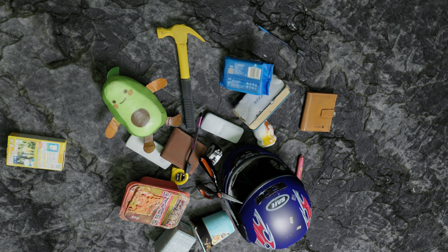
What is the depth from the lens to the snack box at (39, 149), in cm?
88.6
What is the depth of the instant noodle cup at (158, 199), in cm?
97.3
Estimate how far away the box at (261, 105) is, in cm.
95.7
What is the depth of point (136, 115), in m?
0.84
